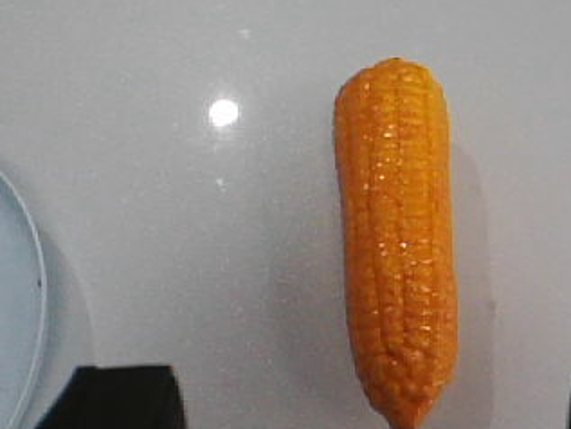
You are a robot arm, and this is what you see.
From the viewpoint of this photo, the corn @ [397, 240] is 303 millimeters away.
From the corn @ [397, 240] to the spot at [89, 215] it is 142 millimeters.
The spot at [107, 175] is at a depth of 384 millimeters.
Ranking the spot at [352, 26] and the spot at [469, 386] by depth, the farther comes out as the spot at [352, 26].
The range from the camera to the spot at [17, 370] is 356 millimeters.
